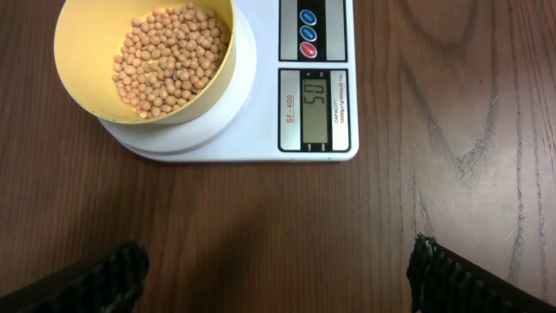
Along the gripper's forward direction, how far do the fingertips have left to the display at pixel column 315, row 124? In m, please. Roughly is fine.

0.13 meters

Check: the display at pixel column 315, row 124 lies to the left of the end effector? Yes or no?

no

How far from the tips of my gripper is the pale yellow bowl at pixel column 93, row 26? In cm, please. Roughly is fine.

21 centimeters

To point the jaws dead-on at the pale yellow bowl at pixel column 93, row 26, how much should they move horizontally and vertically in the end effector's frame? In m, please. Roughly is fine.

0.13 meters to the left, then 0.07 meters up

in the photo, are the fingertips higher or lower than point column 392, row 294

higher

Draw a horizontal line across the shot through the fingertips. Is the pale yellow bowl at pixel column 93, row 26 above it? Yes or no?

yes

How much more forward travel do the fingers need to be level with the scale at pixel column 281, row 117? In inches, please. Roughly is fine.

5 inches

